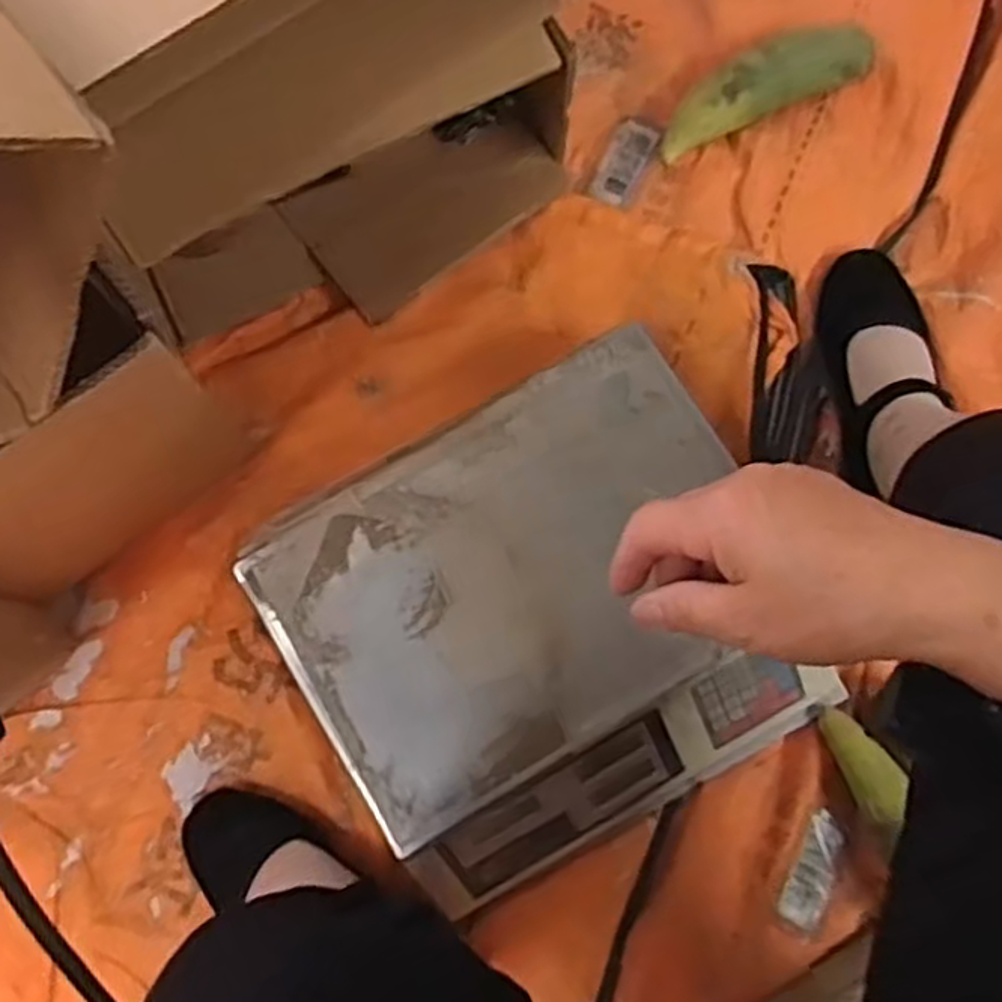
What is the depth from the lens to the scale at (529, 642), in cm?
71.8
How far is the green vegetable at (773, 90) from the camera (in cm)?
82.6
